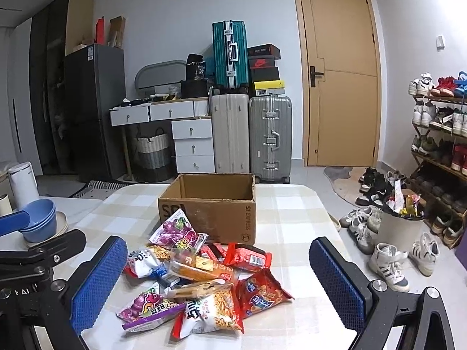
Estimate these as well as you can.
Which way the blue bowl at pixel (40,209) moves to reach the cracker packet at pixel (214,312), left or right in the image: right.
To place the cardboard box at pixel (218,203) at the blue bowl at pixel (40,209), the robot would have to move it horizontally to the left in the image.
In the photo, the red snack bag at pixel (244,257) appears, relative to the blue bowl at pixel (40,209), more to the right.
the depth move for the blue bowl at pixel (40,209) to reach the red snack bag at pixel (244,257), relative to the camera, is closer
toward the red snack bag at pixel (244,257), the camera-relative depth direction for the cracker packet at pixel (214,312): farther
